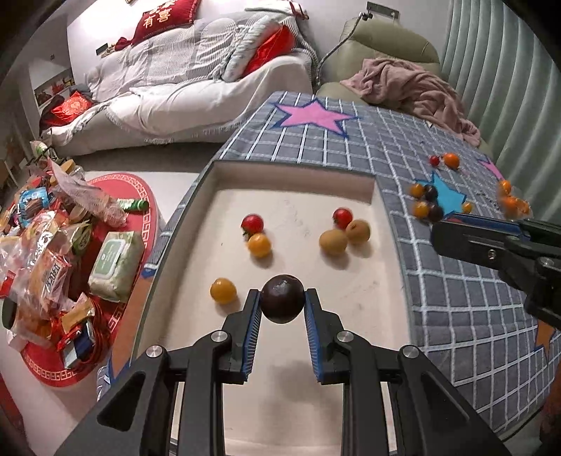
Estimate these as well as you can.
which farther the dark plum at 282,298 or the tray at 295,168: The tray
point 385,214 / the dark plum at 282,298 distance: 6.7 inches
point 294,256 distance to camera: 8.1 inches
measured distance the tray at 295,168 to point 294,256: 4.3 inches
